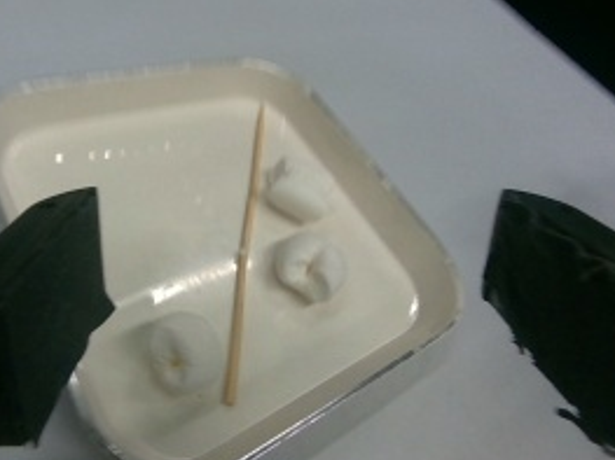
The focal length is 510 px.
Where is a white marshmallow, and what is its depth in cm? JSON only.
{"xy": [312, 265], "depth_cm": 19.5}
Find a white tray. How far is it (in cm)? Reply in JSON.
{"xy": [143, 134], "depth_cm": 21.6}
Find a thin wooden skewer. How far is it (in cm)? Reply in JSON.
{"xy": [260, 124], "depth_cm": 24.6}
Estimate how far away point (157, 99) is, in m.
0.226
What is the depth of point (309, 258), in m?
0.195
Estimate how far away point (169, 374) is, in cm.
15.6
